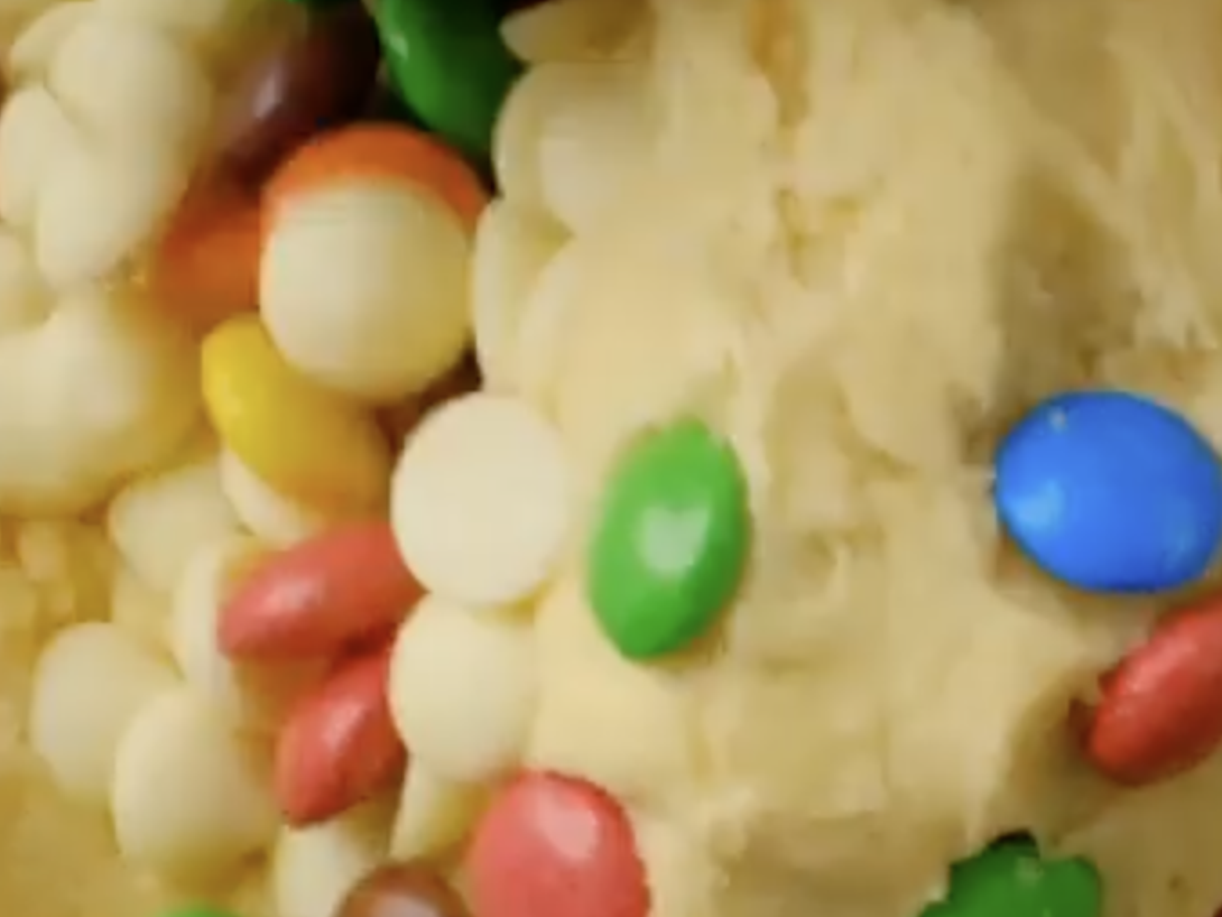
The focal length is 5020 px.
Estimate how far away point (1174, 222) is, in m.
0.270
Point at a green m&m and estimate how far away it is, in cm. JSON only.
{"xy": [668, 540], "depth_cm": 26.1}
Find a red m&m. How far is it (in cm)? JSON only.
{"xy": [558, 887], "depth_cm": 26.6}
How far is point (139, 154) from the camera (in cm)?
29.2
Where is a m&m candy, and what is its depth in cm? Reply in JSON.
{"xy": [1112, 495], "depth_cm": 26.2}
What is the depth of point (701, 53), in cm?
26.8
